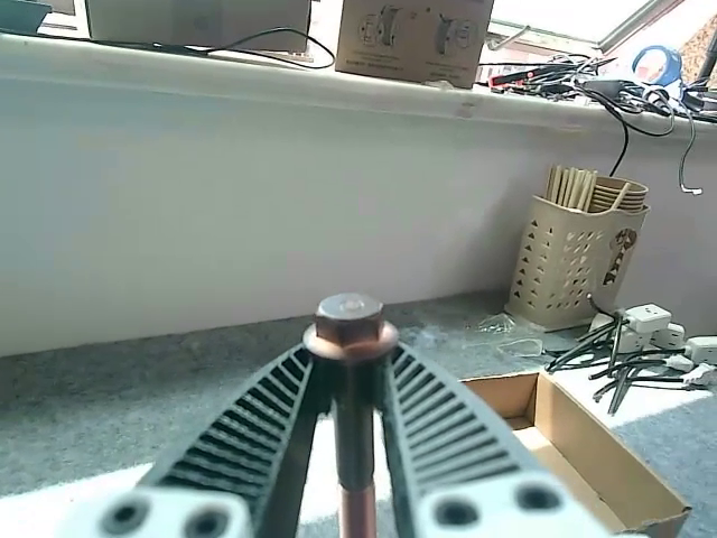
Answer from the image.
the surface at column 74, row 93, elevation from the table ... 22.9 cm
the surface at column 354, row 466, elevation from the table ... 19.5 cm
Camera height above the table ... 28.7 cm
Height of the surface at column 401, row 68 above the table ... 27.8 cm
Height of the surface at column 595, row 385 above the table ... 0.0 cm
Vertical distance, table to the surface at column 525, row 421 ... 0.0 cm
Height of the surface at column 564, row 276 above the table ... 7.4 cm
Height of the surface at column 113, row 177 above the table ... 16.1 cm
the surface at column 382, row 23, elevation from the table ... 31.9 cm
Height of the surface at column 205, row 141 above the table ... 19.6 cm
